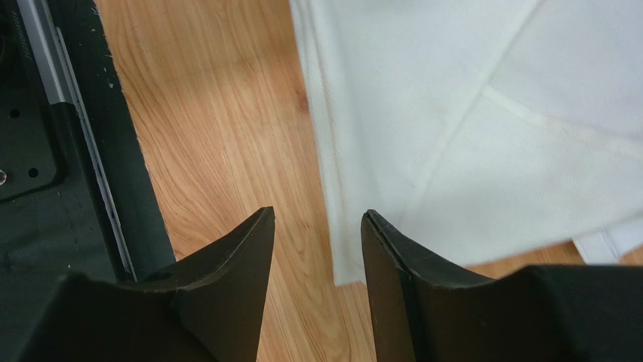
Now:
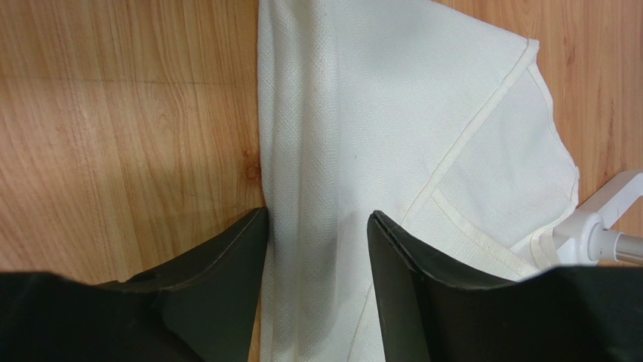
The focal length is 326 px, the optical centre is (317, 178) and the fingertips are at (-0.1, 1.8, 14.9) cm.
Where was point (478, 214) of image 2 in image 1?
[553, 102]
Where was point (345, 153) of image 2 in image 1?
[366, 71]
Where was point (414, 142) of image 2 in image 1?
[445, 49]
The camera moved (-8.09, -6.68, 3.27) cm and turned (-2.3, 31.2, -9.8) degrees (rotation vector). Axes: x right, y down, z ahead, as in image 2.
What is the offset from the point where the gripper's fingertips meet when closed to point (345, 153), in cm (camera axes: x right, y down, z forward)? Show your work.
In image 1: (366, 71)
Lens distortion: small
With the camera's turn undone = (366, 71) rotated by (2.3, -31.2, 9.8) degrees = (202, 44)
Parallax in x = 202 − 345 = -143 px
Pixels from centre = 202 − 317 = -115 px
Depth = (focal length × move right − pixels from centre × move ahead) ÷ parallax = (326 × (-8.09) − (-115) × 3.27) ÷ (-143) = (-2637.34 − (-376.05)) ÷ (-143) = -2261.29 ÷ (-143) = 15.8 cm
Right of the camera = (x − centre x) × depth ÷ focal length = (345 − 317) × 15.8 ÷ 326 = 1.4 cm
Down from the camera = (y − centre y) × depth ÷ focal length = (153 − 178) × 15.8 ÷ 326 = -1.2 cm
From the fingertips = (right, down, depth) − fingertips = (1.4, -1.2, 15.8) − (-0.1, 1.8, 14.9) = (1.5, -3.0, 0.9) cm
Between the fingers? no
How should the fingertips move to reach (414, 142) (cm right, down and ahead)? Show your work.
In image 1: (445, 49)
Lens distortion: small
With the camera's turn undone = (445, 49) rotated by (2.3, -31.2, 9.8) degrees = (282, 51)
Parallax in x = 282 − 414 = -132 px
Pixels from centre = 282 − 317 = -35 px
Depth = (focal length × move right − pixels from centre × move ahead) ÷ parallax = (326 × (-8.09) − (-35) × 3.27) ÷ (-132) = (-2637.34 − (-114.45)) ÷ (-132) = -2522.89 ÷ (-132) = 19.1 cm
Right of the camera = (x − centre x) × depth ÷ focal length = (414 − 317) × 19.1 ÷ 326 = 5.7 cm
Down from the camera = (y − centre y) × depth ÷ focal length = (142 − 178) × 19.1 ÷ 326 = -2.1 cm
From the fingertips = (right, down, depth) − fingertips = (5.7, -2.1, 19.1) − (-0.1, 1.8, 14.9) = (5.8, -3.9, 4.2) cm
Between the fingers? no
